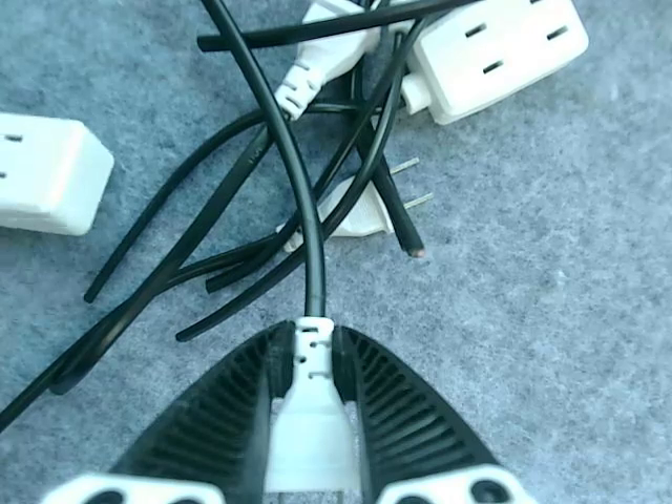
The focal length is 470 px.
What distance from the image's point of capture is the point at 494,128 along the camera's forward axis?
0.164 m

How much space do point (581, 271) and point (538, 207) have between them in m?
0.028

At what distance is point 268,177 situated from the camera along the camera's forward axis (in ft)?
0.528

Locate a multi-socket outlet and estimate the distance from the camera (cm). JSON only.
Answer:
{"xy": [503, 47], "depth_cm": 14.2}

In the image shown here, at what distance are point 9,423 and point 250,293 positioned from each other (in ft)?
0.316

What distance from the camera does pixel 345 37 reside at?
0.141 metres

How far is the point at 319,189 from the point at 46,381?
4.24 inches

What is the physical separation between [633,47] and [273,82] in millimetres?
125

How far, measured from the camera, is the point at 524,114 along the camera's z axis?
0.164 meters

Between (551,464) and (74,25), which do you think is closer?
(74,25)

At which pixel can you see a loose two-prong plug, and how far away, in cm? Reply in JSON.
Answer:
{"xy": [353, 219], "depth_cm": 15.4}

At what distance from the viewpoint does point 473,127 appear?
164 millimetres

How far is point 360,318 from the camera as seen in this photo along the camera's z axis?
168 millimetres

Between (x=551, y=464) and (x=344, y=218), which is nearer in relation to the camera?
(x=344, y=218)

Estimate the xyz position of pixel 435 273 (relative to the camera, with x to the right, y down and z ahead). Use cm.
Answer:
(3.1, 0.8, 16.8)

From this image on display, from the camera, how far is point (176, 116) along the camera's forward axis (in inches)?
6.20

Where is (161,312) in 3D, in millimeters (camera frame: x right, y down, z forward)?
(-64, 21, 163)

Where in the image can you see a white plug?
(310, 415)

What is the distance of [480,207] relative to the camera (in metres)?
0.166
